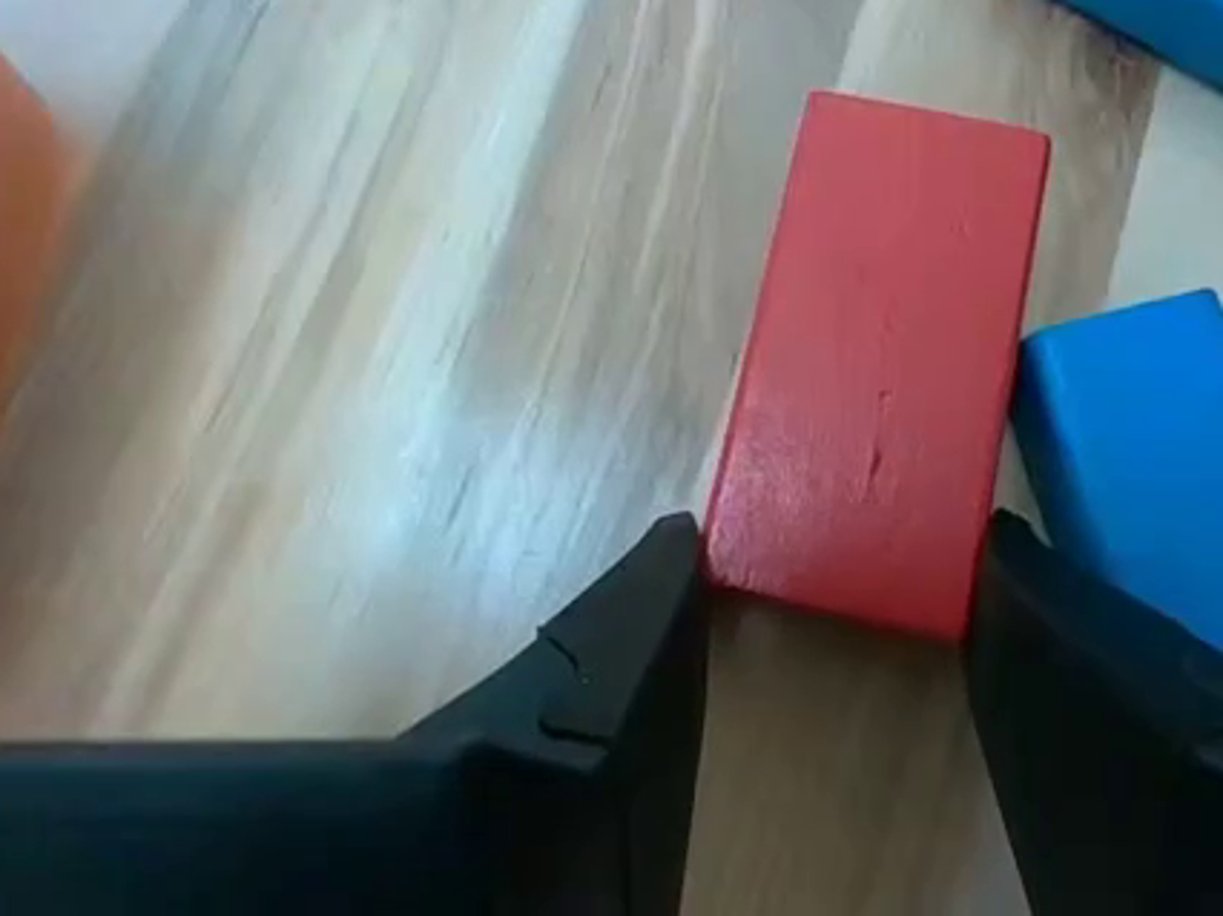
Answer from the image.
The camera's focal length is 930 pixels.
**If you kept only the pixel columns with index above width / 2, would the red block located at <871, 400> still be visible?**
yes

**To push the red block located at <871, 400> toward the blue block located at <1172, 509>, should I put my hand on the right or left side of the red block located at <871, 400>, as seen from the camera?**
left

